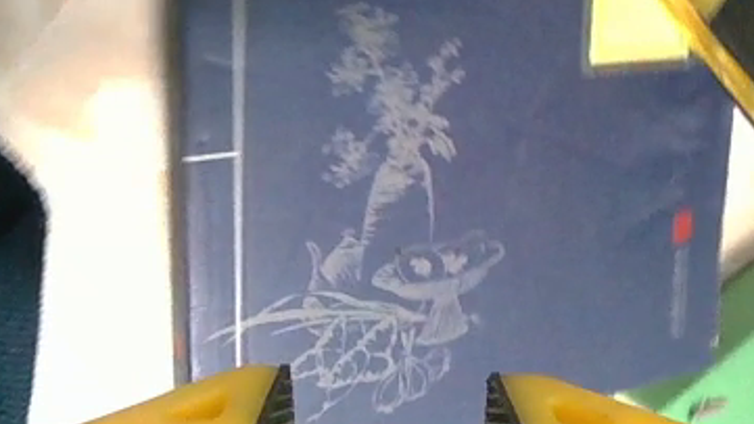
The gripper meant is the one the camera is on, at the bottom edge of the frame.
I need to know whether the blue book located at column 420, row 126 is less than 1 inch from the hand's fingertips. (yes/no)
Answer: No.
